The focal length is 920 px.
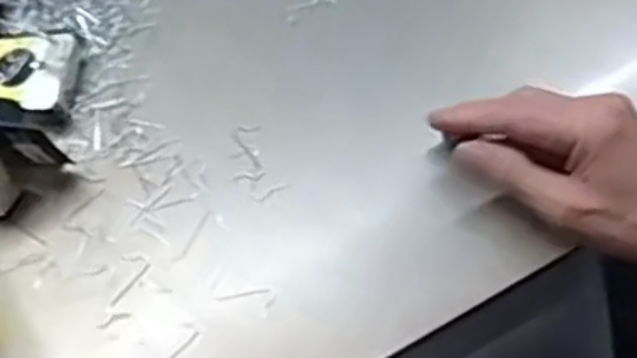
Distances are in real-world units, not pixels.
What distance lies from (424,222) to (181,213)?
0.433 ft

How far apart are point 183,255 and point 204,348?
54 mm

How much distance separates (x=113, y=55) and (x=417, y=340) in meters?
0.254

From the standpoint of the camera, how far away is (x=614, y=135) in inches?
16.69

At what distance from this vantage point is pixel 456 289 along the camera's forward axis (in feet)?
1.563

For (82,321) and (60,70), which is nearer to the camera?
(82,321)

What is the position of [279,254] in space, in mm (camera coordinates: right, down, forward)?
(-21, 40, 489)

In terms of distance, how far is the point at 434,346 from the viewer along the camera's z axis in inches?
18.58

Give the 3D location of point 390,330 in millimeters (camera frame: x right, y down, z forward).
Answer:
(36, 76, 464)

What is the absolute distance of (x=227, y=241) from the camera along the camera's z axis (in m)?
0.494

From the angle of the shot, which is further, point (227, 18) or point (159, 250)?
point (227, 18)

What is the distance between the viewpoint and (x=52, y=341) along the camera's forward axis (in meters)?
0.470

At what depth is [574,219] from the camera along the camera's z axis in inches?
17.24

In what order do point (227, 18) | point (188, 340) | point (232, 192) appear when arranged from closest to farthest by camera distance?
point (188, 340)
point (232, 192)
point (227, 18)

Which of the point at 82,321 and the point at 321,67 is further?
the point at 321,67

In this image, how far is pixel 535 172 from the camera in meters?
0.447

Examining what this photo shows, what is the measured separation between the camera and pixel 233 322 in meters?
0.467

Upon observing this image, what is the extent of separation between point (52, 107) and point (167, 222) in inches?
4.01

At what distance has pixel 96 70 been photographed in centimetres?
55.6

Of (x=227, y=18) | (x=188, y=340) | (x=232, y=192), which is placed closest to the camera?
(x=188, y=340)

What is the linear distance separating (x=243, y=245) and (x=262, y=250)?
0.43 inches

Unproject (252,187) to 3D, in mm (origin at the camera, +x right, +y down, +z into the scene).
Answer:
(-36, 5, 512)

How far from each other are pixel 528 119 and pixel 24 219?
277mm
